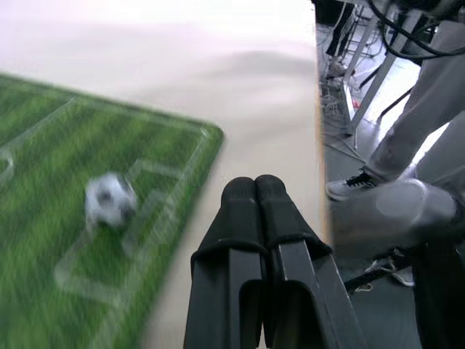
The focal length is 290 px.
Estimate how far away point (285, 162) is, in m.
0.195
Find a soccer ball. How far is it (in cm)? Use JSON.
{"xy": [110, 195], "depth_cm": 14.5}
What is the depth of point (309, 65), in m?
0.332
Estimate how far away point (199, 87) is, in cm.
25.9
